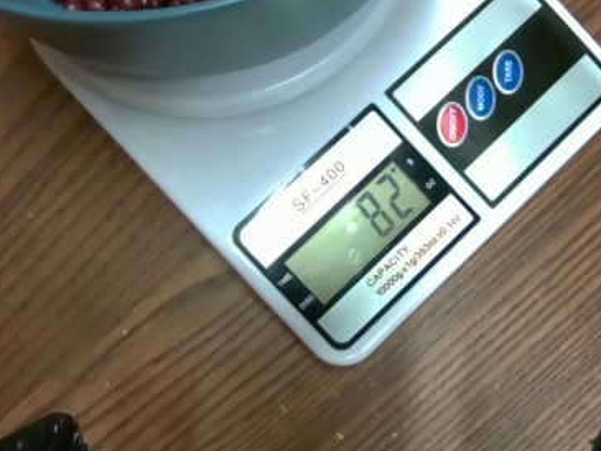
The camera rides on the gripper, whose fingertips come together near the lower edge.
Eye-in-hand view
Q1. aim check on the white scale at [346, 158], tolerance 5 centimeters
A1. yes

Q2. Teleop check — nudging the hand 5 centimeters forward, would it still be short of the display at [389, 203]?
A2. yes

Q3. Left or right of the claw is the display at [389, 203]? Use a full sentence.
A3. For alignment with the display at [389, 203], the direction of travel is right.

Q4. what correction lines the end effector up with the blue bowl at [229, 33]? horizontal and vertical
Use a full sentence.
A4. The gripper is lined up with the blue bowl once it moves 2.6 centimeters to the left and 6.4 centimeters up.

